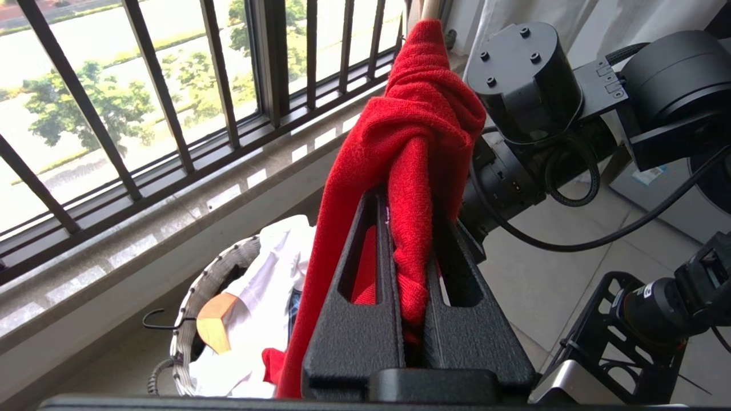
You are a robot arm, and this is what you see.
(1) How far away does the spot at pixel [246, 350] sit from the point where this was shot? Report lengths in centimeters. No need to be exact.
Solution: 65 cm.
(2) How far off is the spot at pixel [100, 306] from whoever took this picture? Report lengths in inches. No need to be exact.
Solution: 31 in.
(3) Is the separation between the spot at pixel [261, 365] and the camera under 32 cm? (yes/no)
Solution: No.
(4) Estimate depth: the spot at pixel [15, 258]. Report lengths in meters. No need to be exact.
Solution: 0.69 m.
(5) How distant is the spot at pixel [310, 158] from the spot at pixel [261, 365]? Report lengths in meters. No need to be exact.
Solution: 0.60 m.
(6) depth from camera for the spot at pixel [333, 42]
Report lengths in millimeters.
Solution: 1042 mm.
